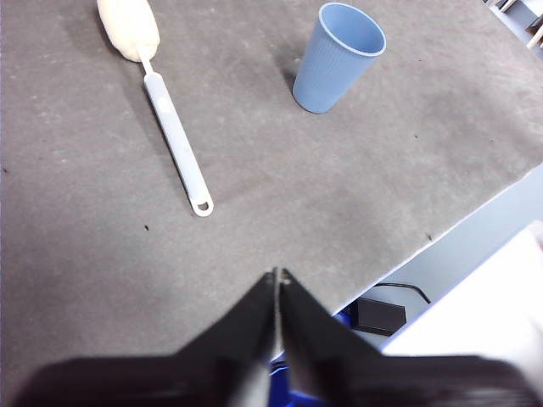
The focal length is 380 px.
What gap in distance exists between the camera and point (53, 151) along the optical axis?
343 millimetres

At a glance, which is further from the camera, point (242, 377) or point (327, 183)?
point (327, 183)

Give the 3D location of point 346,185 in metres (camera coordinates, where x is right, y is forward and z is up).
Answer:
(0.081, 0.452, 0.022)

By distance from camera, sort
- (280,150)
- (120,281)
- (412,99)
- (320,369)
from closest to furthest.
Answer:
(320,369)
(120,281)
(280,150)
(412,99)

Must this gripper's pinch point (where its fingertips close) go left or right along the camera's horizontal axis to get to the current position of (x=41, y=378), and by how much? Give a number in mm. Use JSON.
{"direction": "left", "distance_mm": 33}

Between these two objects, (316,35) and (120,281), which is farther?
(316,35)

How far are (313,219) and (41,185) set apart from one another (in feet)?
0.83

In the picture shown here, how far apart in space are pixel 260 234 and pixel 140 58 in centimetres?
23.3

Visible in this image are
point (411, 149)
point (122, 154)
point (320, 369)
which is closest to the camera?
point (320, 369)

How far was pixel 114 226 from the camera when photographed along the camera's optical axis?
1.085 feet

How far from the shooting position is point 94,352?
282mm

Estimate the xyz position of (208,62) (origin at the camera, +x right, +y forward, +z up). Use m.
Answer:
(-0.084, 0.467, 0.172)

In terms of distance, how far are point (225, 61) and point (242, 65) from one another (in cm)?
2.2

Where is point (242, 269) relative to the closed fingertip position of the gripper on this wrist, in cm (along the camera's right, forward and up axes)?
(-3.3, 22.2, -3.3)

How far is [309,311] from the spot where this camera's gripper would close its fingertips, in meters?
0.04

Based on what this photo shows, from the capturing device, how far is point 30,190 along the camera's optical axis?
320 millimetres

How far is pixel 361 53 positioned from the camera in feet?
1.28

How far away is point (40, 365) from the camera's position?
26.7 cm

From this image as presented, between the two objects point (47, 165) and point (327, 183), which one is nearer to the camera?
point (47, 165)

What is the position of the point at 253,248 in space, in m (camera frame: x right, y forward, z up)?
(-0.024, 0.369, -0.042)

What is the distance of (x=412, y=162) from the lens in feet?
1.69

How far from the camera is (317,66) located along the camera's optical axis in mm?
427

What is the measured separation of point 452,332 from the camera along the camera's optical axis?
406mm

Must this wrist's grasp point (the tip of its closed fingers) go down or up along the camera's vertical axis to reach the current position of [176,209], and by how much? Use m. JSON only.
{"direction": "up", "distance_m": 0.022}

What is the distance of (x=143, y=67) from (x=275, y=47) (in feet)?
0.61

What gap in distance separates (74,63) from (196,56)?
134 mm

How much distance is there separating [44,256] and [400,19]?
26.27 inches
